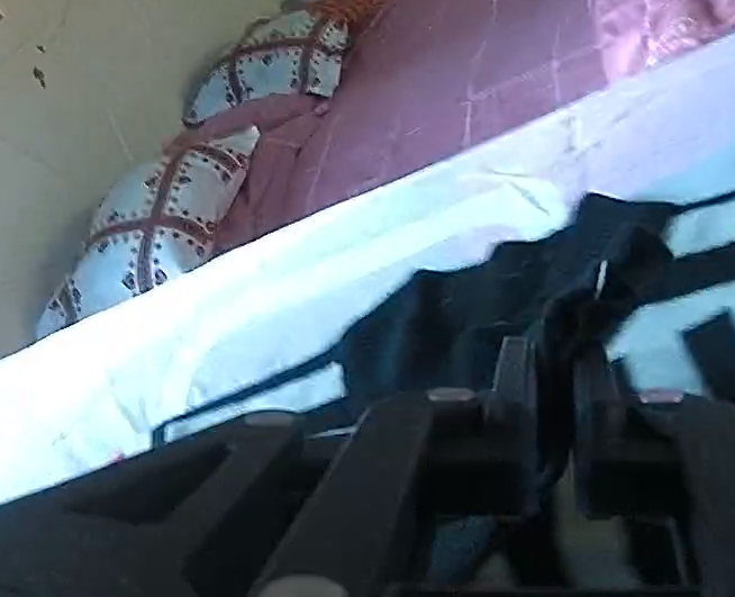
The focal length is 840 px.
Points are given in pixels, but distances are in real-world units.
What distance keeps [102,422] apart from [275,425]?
17.57 inches

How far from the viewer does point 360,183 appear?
1281 mm

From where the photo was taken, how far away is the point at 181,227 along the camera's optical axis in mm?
1237

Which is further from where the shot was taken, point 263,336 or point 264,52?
point 264,52

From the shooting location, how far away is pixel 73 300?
1309 mm

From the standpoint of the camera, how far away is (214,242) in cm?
126.3

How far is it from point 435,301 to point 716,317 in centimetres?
14.2

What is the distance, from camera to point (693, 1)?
0.966m

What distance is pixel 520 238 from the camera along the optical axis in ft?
1.155

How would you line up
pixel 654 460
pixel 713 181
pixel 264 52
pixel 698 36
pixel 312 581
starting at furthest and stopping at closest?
pixel 264 52 → pixel 698 36 → pixel 713 181 → pixel 654 460 → pixel 312 581

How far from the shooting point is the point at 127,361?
0.550 metres

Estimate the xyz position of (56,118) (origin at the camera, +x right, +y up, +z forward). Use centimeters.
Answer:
(-63.3, 32.9, 157.1)

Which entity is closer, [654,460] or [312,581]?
[312,581]

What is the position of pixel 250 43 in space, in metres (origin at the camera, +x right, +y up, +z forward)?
(-0.275, 0.551, 1.795)

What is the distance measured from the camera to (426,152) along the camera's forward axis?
4.067 feet

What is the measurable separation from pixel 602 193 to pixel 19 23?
5.017 ft

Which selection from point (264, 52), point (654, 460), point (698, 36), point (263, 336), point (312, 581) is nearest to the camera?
point (312, 581)

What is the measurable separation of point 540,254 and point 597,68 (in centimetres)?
86.1

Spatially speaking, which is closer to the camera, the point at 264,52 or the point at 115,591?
the point at 115,591

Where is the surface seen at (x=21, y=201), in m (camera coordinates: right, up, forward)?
(-0.645, 0.153, 1.452)

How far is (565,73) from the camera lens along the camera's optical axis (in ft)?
3.803

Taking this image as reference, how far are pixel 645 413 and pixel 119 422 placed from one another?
44.1cm

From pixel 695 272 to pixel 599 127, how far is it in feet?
0.463
